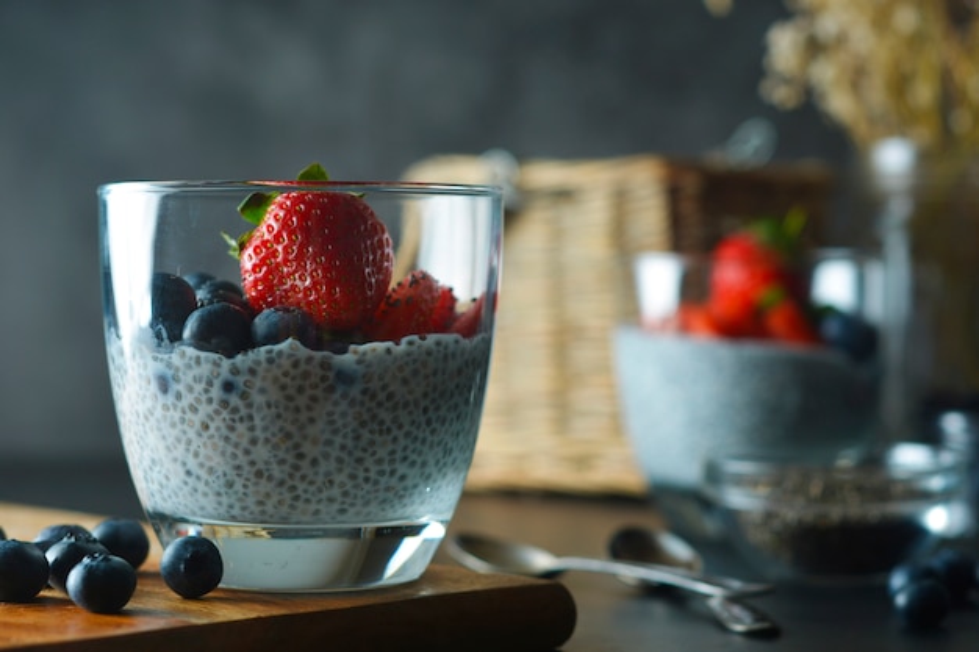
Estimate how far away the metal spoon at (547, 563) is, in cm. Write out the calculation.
Opposite edges: (447, 541), (756, 594)
Actual size across the line of sight ≈ 8.5 cm
Apparent size = √((756 − 447)² + (594 − 541)²) = 314 px
Focal length ≈ 2100 px
Distance from the camera = focal length × actual size / apparent size = 2100 × 8.5 / 314 = 56.8 cm
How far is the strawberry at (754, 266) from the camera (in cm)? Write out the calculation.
Opposite edges: (796, 207), (796, 342)
Actual size across the line of sight ≈ 4.4 cm
Apparent size = 342 − 207 = 135 px
Distance from the camera = focal length × actual size / apparent size = 2100 × 4.4 / 135 = 68.4 cm
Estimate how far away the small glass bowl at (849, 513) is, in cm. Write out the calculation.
Opposite edges: (701, 492), (964, 470)
Actual size across the line of sight ≈ 7.2 cm
Apparent size = √((964 − 701)² + (492 − 470)²) = 264 px
Distance from the camera = focal length × actual size / apparent size = 2100 × 7.2 / 264 = 57.3 cm
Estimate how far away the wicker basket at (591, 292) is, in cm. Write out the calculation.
Opposite edges: (404, 178), (829, 178)
Actual size across the line of sight ≈ 16.2 cm
Apparent size = 829 − 404 = 425 px
Distance from the camera = focal length × actual size / apparent size = 2100 × 16.2 / 425 = 80.0 cm
